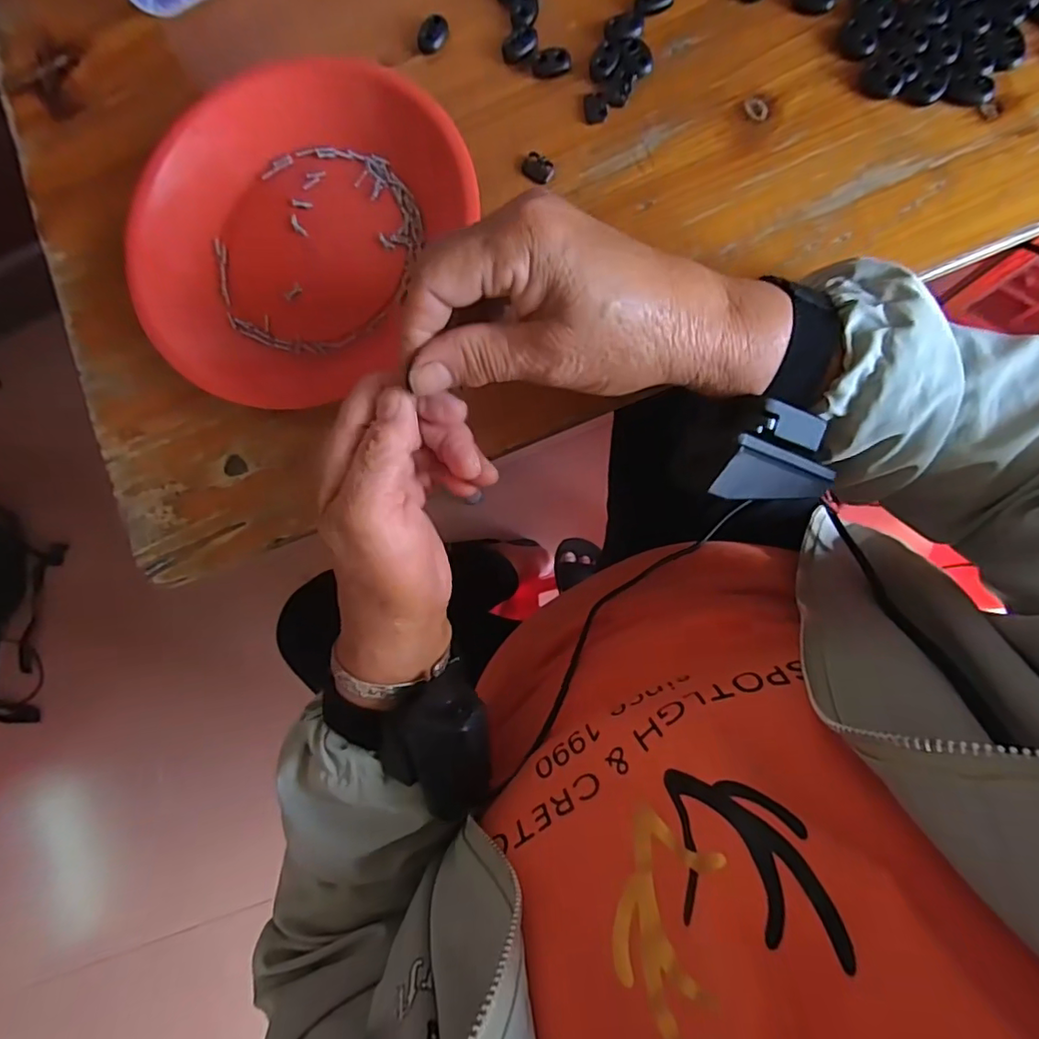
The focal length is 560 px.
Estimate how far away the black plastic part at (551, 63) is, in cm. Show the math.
Edge pixels: (531, 63), (571, 63)
Real size: about 2.2 cm
Size in pixels = 571 - 531 = 40 px
Depth = focal length * real size / size in pixels = 560 * 2.2 / 40 = 30.8 cm
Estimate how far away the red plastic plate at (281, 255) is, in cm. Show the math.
Edge pixels: (126, 219), (478, 219)
Real size: about 19.7 cm
Size in pixels = 478 - 126 = 352 px
Depth = focal length * real size / size in pixels = 560 * 19.7 / 352 = 31.3 cm
